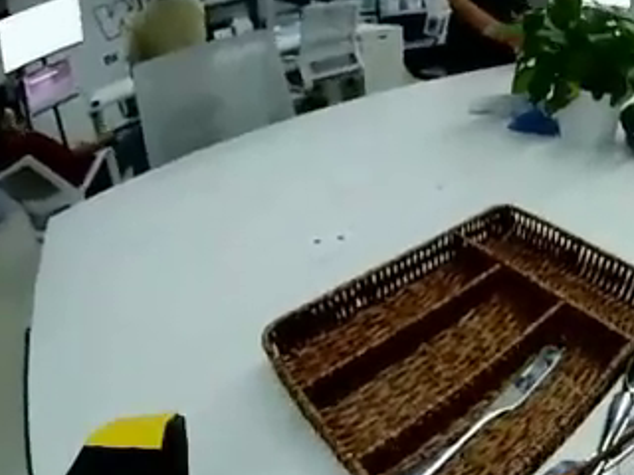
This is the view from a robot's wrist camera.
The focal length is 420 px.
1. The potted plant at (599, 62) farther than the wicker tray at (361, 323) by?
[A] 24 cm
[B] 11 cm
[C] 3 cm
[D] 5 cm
B
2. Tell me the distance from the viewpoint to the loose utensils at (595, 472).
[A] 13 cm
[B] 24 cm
B
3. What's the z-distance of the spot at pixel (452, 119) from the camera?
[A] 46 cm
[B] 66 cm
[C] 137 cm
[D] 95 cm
D
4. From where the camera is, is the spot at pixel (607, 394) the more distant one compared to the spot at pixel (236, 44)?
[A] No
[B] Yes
A
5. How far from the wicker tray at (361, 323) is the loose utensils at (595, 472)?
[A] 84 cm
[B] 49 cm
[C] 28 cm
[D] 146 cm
C
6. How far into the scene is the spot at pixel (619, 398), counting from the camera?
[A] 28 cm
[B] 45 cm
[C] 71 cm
A
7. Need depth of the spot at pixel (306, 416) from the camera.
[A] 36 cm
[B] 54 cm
A
